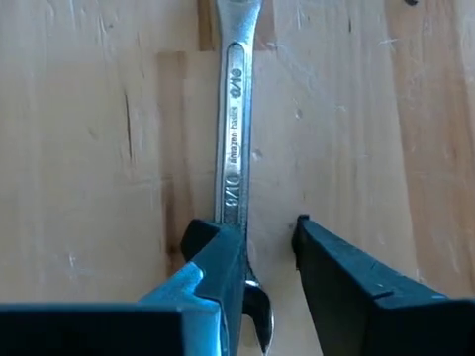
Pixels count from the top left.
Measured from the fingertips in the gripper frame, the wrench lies 1.3 centimetres left, 5.0 centimetres up and 1.1 centimetres forward.
